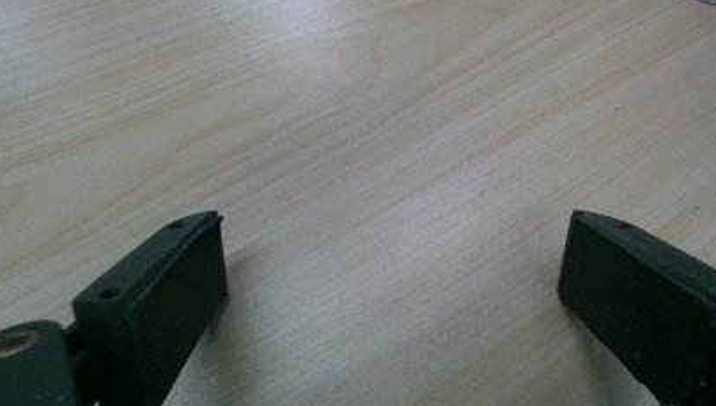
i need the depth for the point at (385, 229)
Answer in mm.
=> About 111 millimeters from the camera.
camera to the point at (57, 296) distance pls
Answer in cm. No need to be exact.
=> 10 centimeters or so.
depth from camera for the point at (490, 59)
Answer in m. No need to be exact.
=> The depth is 0.14 meters.
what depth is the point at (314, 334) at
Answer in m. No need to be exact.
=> Around 0.10 meters.
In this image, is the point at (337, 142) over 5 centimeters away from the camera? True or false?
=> True.
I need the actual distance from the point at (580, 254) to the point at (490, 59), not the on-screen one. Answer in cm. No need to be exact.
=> Around 9 centimeters.
